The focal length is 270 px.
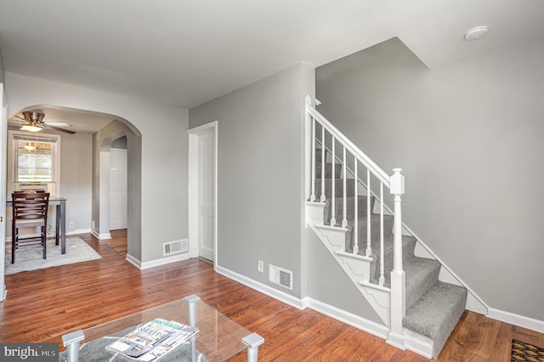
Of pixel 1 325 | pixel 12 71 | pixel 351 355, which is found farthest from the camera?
pixel 12 71

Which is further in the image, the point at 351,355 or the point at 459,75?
the point at 459,75

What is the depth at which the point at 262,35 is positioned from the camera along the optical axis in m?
2.20

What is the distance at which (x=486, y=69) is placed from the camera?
7.98ft

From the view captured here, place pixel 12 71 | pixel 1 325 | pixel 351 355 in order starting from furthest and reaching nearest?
pixel 12 71, pixel 1 325, pixel 351 355

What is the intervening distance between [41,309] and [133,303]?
0.84 metres

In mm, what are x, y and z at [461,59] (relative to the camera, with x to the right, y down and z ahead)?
(1787, -1139, 2555)

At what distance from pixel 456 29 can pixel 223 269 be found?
3.46m

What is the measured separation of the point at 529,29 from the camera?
6.76 ft

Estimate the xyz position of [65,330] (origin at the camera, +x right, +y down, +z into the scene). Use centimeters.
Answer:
(-173, 125, 228)

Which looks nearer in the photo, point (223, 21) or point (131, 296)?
point (223, 21)

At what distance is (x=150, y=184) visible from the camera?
3949 mm

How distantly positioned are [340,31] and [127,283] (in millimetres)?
3570

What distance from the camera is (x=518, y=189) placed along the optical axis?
2289 mm

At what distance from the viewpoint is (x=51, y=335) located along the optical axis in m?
2.19

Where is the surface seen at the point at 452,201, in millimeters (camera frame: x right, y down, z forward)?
(1764, 203, 2652)

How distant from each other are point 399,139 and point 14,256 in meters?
5.66

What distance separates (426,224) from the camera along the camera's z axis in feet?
9.30

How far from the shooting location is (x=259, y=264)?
122 inches

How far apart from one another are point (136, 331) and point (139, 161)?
2848 millimetres

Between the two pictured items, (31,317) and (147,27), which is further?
(31,317)

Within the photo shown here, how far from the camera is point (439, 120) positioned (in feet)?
8.89

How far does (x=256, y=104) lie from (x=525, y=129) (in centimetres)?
250
